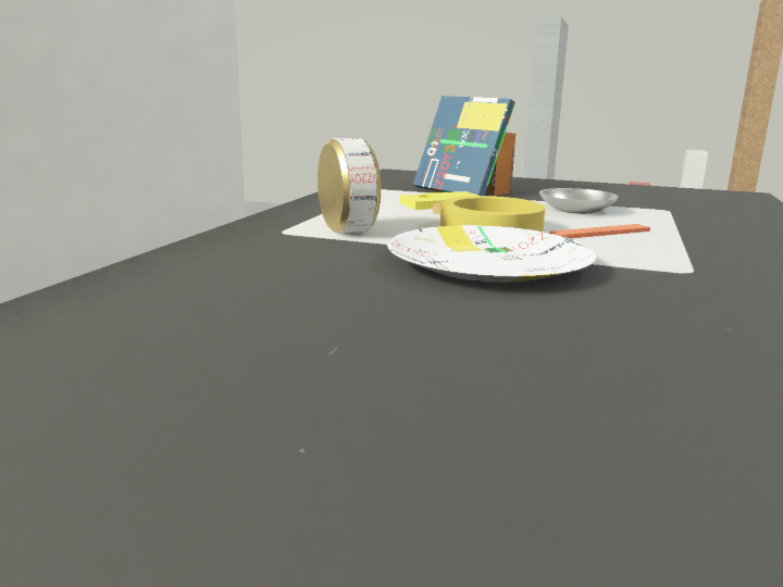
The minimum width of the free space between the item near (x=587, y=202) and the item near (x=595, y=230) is 5.5 centimetres.
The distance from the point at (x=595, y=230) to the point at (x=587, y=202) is 8.9 centimetres.
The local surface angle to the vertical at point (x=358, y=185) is 9°.
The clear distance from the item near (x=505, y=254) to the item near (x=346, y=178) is 4.0 centimetres.
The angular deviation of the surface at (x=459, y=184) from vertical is 23°.
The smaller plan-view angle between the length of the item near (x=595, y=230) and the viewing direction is 66°.
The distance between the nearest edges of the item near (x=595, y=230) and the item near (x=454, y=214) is 0.7 centimetres.
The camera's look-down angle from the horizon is 18°.
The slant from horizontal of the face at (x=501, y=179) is 90°.
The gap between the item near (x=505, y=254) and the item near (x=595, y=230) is 4.2 centimetres.
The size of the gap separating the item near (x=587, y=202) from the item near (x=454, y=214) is 6.4 centimetres.
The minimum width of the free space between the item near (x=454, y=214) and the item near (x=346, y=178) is 6.9 centimetres.
